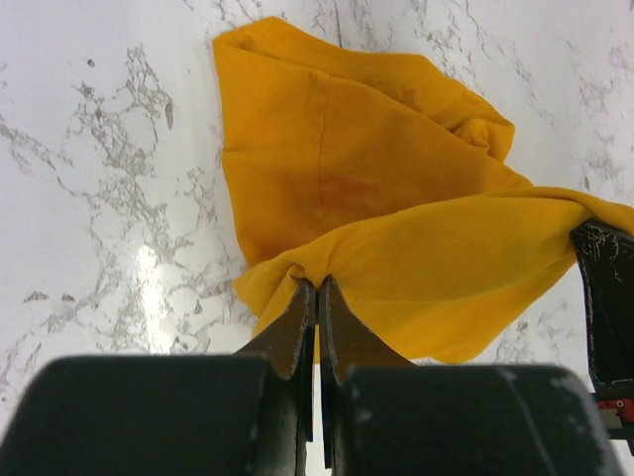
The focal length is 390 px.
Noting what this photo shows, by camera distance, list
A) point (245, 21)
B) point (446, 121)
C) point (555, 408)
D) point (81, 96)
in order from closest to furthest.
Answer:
1. point (555, 408)
2. point (81, 96)
3. point (245, 21)
4. point (446, 121)

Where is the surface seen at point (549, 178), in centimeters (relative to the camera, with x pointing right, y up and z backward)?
(21.2, 5.8, -36.1)

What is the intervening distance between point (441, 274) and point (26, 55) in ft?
1.005

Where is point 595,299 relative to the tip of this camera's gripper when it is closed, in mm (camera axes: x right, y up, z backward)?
(131, -10, -33)

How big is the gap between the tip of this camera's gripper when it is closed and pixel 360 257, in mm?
20

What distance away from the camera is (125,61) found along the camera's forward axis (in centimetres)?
27.7

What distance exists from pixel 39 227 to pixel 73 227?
0.073 ft

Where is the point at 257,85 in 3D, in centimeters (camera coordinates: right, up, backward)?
(-4.8, 11.2, -28.3)

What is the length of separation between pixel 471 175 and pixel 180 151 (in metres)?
0.225

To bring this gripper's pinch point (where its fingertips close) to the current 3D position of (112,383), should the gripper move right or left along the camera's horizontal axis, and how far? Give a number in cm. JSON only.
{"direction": "left", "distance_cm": 1.6}

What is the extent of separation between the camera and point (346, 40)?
0.310 metres

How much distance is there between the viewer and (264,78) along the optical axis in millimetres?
283

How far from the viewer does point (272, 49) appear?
29.0 cm

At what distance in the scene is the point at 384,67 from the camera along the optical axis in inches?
12.08

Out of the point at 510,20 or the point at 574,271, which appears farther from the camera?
the point at 574,271

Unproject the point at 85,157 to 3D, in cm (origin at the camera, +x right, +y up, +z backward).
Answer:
(-17.0, 5.9, -27.6)

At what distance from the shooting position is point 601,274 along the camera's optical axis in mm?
181

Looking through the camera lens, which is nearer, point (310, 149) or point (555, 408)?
point (555, 408)

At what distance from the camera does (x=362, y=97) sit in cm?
29.4

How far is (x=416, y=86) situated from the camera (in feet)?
1.017

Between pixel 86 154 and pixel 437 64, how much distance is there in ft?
0.938

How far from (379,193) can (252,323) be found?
0.477 feet

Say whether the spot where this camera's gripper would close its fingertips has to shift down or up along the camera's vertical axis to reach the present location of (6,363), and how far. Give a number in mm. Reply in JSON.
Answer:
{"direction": "down", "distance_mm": 70}

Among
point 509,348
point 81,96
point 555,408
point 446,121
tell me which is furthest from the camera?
point 509,348

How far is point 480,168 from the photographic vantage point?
0.308m

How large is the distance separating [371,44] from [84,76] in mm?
218
